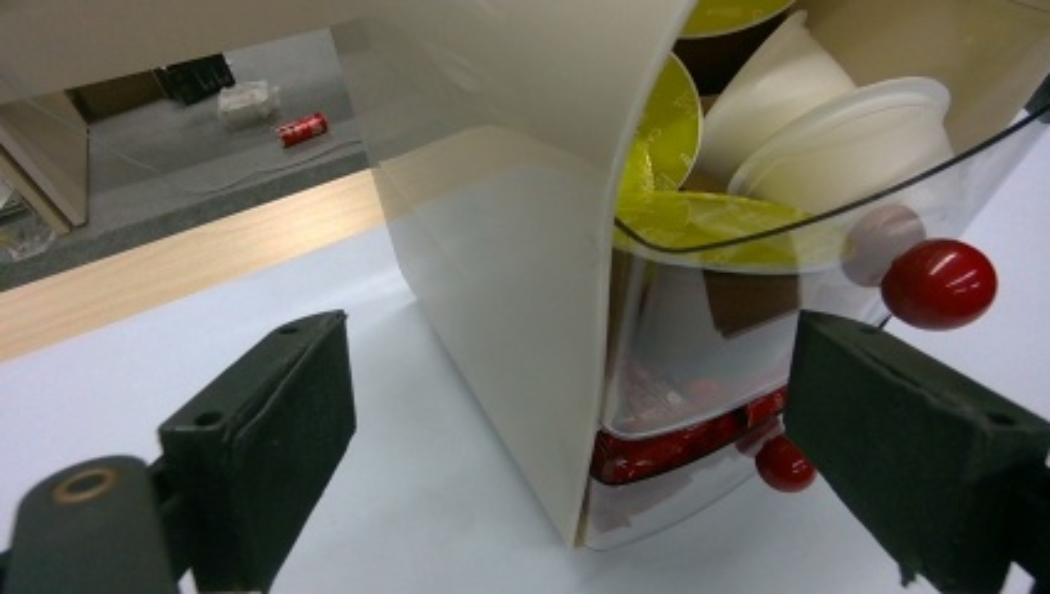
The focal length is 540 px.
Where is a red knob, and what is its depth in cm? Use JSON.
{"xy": [939, 280], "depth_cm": 9.7}
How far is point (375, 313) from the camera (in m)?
0.28
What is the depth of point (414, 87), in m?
0.13
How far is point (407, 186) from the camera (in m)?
0.17
